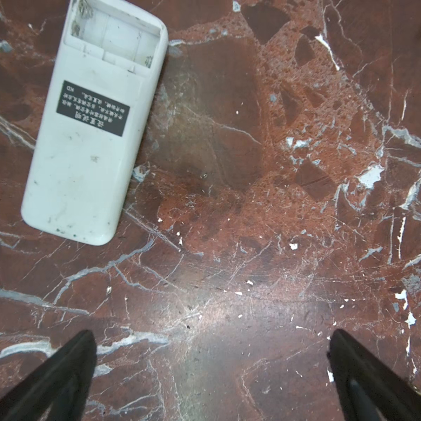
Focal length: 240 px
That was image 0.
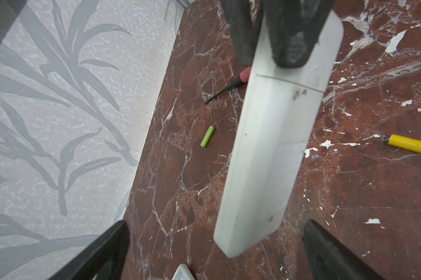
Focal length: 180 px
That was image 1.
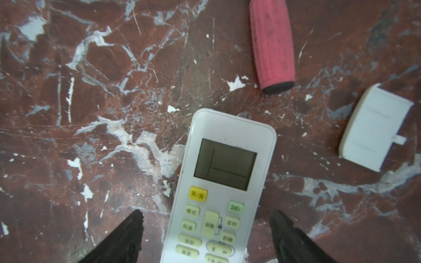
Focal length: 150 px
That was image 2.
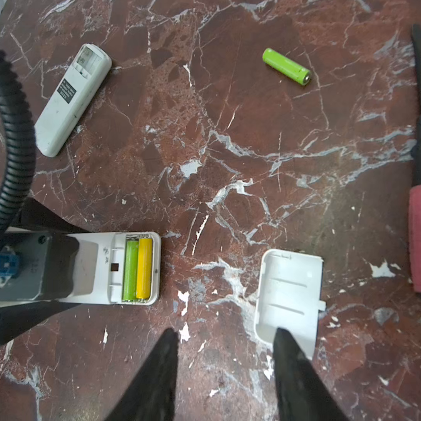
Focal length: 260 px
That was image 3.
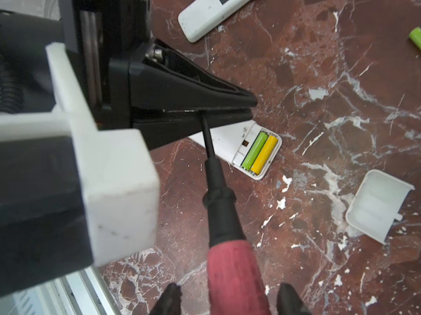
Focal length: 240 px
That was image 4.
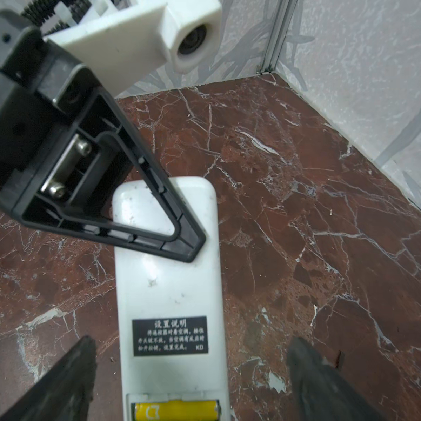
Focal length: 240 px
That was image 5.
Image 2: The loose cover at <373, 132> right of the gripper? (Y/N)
Y
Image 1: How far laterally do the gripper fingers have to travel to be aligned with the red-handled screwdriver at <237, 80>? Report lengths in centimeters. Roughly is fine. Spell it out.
Five centimetres right
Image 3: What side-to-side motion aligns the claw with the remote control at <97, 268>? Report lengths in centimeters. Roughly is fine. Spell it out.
Ten centimetres left
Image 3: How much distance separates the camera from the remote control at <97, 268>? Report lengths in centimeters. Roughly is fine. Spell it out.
Twenty-one centimetres
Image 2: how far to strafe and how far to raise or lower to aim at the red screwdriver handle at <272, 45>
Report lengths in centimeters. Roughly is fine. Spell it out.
Four centimetres right / nine centimetres up
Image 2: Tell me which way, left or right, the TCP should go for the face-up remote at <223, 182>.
Right
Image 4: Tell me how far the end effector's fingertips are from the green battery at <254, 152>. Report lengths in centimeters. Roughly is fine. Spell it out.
Nineteen centimetres
